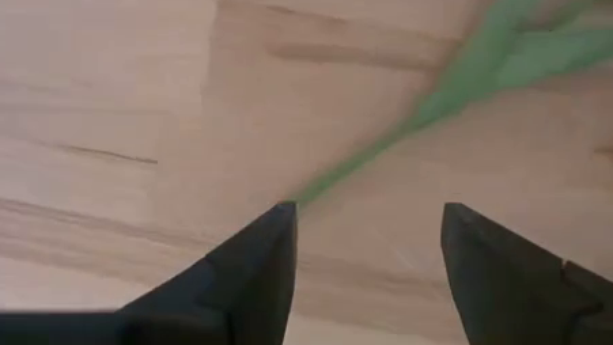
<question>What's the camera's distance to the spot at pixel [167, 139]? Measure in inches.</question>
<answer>7.0 in</answer>
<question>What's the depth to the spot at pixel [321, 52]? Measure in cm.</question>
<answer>16.9 cm</answer>
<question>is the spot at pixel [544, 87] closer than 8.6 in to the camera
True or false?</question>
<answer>true</answer>
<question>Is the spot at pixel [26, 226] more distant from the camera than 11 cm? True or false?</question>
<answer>true</answer>
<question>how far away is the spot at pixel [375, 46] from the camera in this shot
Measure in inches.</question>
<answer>6.6 in</answer>
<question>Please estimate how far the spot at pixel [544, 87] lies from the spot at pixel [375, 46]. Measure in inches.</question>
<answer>2.7 in</answer>
